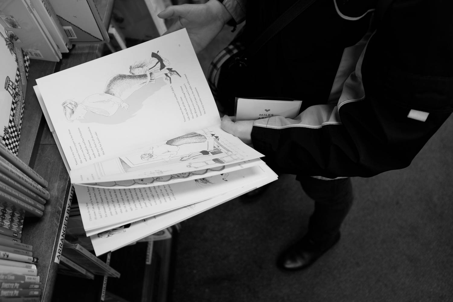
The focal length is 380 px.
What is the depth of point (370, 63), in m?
0.60
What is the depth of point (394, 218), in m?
1.28
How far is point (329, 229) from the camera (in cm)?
106.9
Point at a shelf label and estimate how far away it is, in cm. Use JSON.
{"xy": [64, 224], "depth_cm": 58.6}
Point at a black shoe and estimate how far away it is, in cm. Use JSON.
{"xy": [304, 253], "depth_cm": 118.2}
